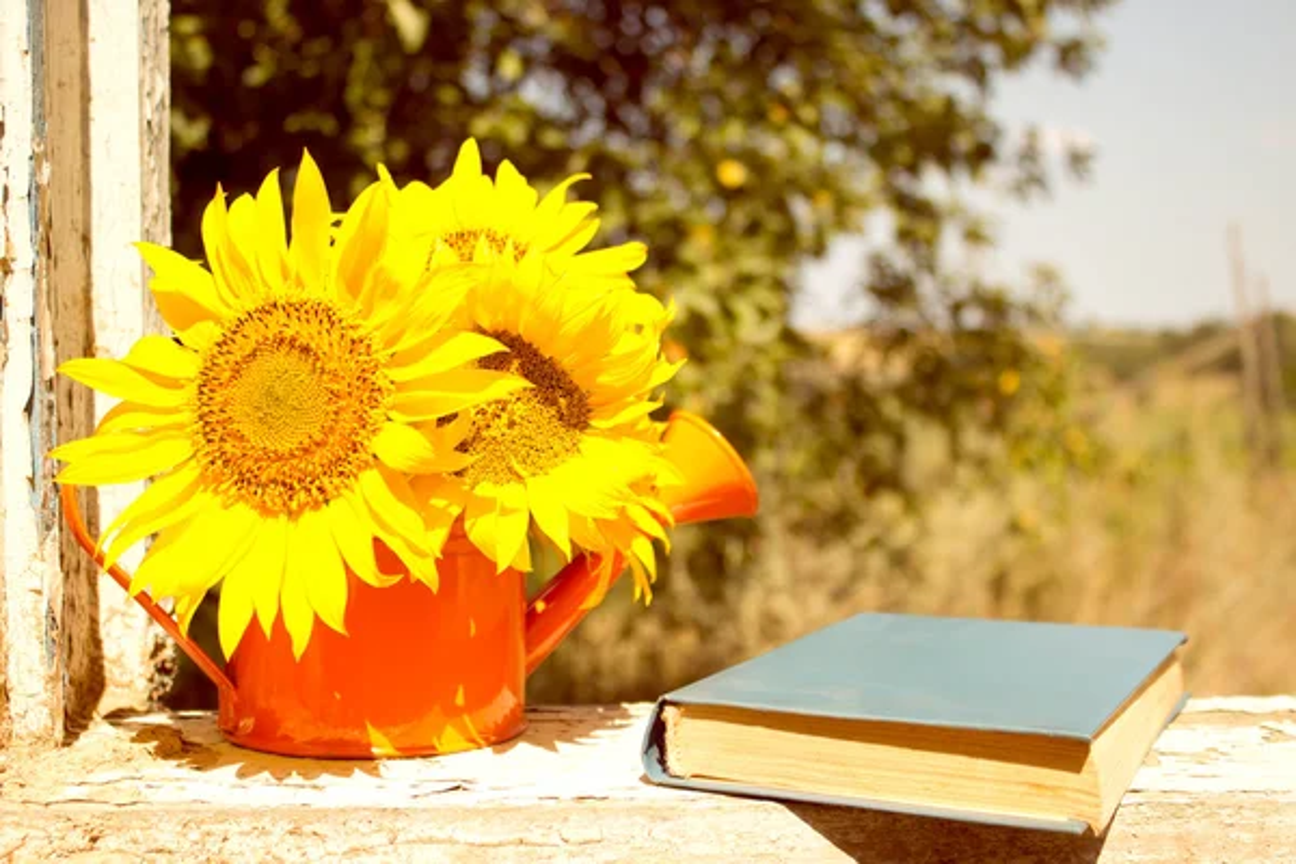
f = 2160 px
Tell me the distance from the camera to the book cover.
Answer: Roughly 90.4 cm.
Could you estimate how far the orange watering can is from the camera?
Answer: Roughly 88.8 cm.
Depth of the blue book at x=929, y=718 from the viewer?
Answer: Roughly 83.3 cm.
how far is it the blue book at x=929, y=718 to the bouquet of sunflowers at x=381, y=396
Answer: Roughly 24.5 cm.
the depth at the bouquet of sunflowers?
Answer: Roughly 83.0 cm.
